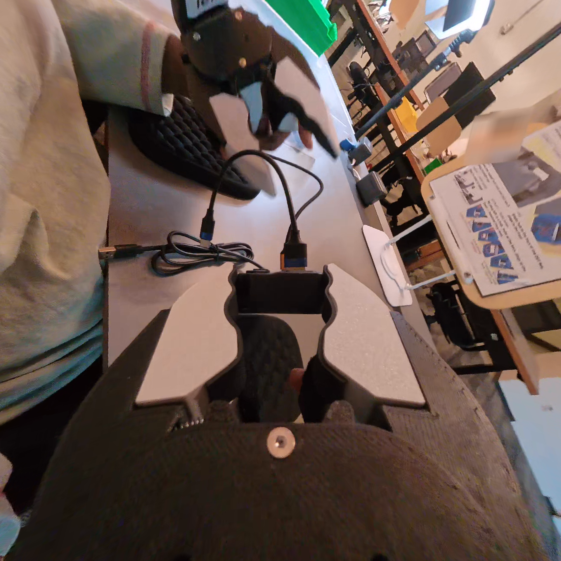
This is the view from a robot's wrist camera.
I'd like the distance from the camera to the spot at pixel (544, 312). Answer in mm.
1782 mm.
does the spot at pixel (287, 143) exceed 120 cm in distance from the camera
No.
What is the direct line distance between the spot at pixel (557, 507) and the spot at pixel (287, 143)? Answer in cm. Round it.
552 cm.
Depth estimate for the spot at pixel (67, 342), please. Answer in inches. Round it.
8 in.
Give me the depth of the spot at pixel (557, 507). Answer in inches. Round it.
122 in.
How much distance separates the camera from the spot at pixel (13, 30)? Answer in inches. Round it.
5 in.
